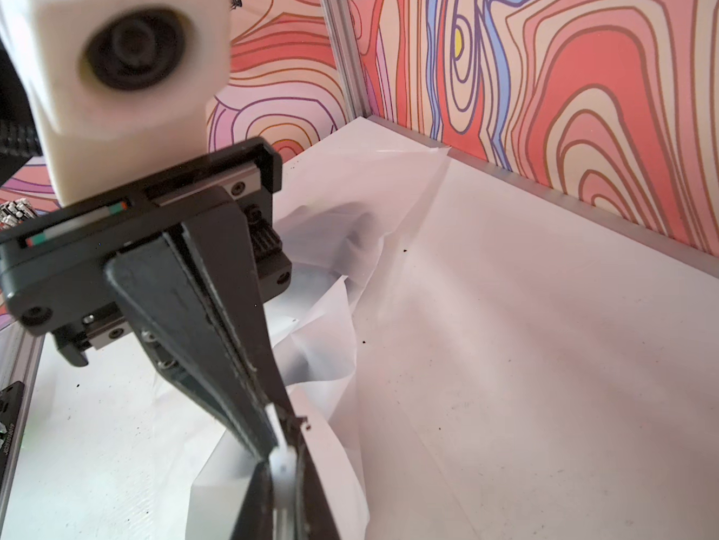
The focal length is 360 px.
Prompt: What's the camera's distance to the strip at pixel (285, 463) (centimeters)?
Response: 8.9

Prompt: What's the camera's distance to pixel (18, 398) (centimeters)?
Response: 44.2

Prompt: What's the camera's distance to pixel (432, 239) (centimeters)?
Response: 46.5

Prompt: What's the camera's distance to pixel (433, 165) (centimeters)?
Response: 55.8

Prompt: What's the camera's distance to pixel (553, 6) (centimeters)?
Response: 40.4

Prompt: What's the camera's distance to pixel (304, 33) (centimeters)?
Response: 66.4

